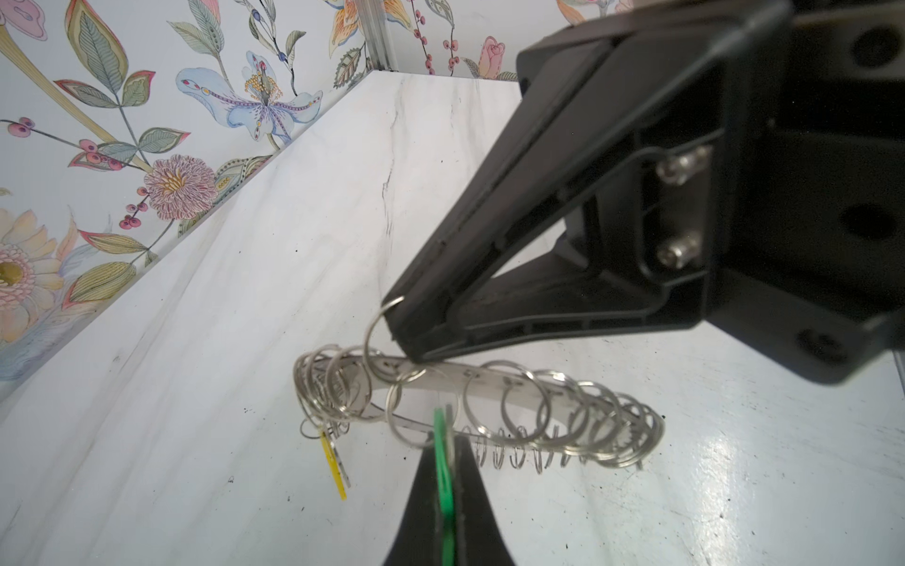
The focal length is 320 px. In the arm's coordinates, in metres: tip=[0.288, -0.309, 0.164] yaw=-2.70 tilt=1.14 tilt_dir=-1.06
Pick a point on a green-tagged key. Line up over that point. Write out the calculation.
Green-tagged key: at (443, 455)
Where the gripper would land: (477, 506)
Error right in the image ~ 0.001 m
Error up in the image ~ -0.002 m
Image right, in the arm's axes = (cos(yaw), sin(yaw)) = (cos(-2.70), sin(-2.70)) = (-0.904, -0.427)
Image up, in the arm's axes = (-sin(yaw), cos(yaw)) = (0.427, -0.904)
Move = error right * image right + error up * image up = 0.001 * (-0.904, -0.427) + (-0.002) * (0.427, -0.904) = (-0.002, 0.001) m
Goal = tip + move = (0.288, -0.309) + (-0.002, 0.001) = (0.286, -0.308) m
Length of the move = sqrt((-0.002)**2 + 0.001**2) = 0.002 m
Lined up to begin with (within 0.02 m)? 0.002 < 0.02, so yes
